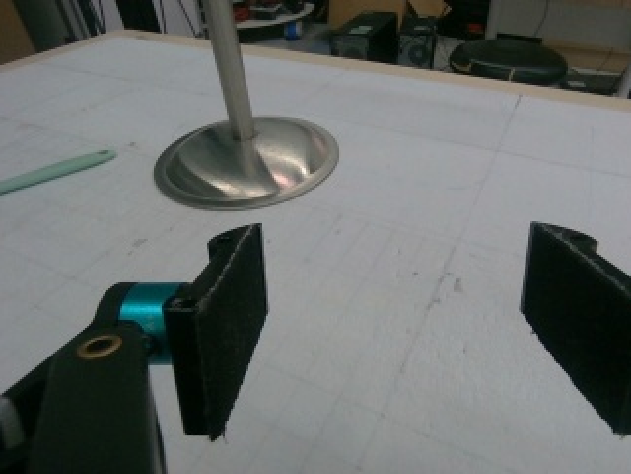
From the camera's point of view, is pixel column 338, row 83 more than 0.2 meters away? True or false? True.
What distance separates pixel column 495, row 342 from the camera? The estimated depth of pixel column 495, row 342 from the camera is 0.204 meters.
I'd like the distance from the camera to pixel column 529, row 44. The camera depth at pixel column 529, row 44 is 1.193 meters.
